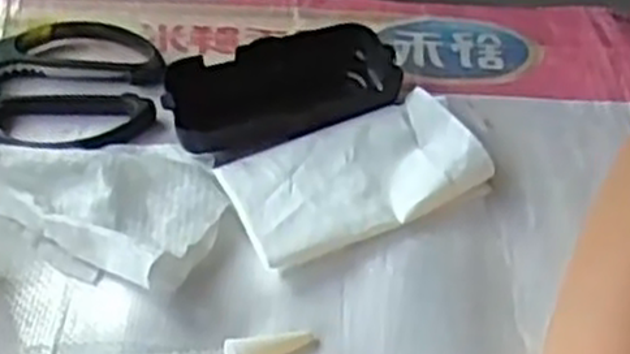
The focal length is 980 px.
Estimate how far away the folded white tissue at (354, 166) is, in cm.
43.9
